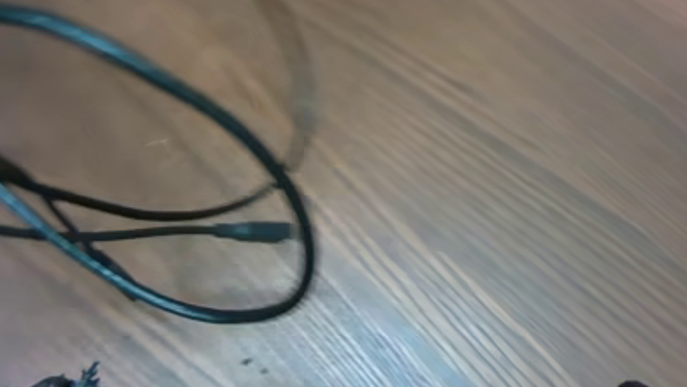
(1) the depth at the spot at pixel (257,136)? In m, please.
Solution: 0.437 metres
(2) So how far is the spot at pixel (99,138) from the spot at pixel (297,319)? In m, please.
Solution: 0.204 metres
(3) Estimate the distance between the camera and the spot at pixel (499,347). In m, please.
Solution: 0.383 metres
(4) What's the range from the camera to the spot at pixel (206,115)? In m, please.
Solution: 0.437 metres
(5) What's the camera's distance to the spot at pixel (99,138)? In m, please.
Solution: 0.434 metres
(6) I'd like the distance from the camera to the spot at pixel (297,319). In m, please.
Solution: 0.387 metres
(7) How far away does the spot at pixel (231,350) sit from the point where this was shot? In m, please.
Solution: 0.378 metres
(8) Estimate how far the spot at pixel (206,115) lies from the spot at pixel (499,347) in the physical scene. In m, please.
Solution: 0.271 metres
